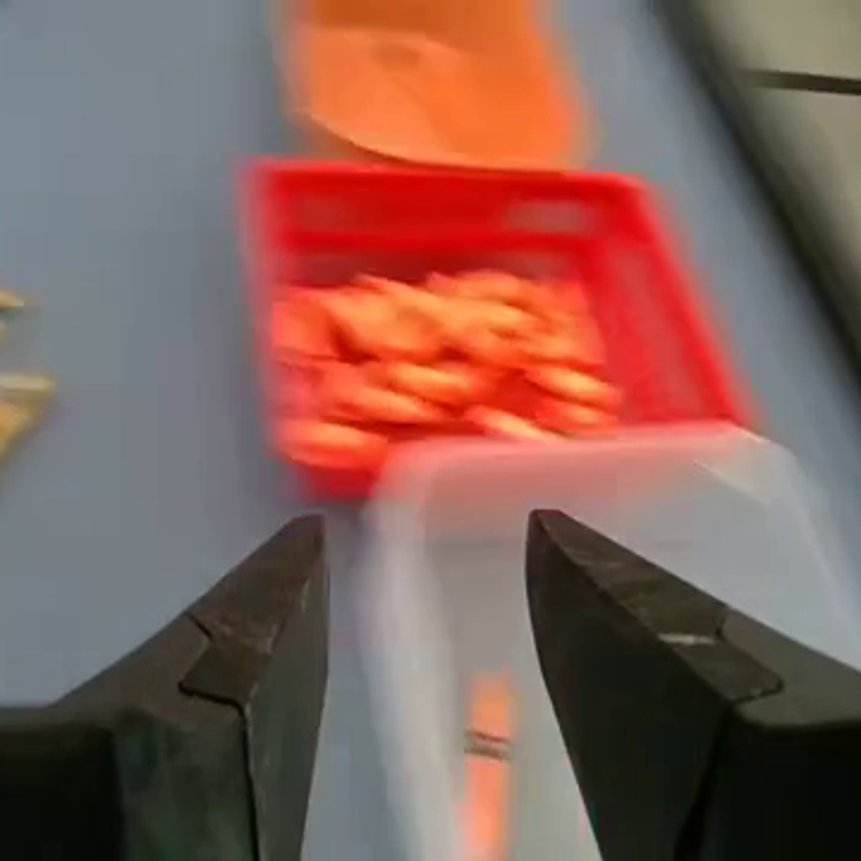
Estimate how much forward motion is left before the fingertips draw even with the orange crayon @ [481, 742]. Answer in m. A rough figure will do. Around 0.09 m.
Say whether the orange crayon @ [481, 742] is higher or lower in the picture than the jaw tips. Lower.
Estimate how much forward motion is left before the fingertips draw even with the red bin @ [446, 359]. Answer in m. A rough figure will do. Around 0.19 m.
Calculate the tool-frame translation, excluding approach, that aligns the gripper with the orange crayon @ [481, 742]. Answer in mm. Right by 28 mm, then down by 115 mm.
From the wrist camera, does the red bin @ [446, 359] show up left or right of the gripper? Right.
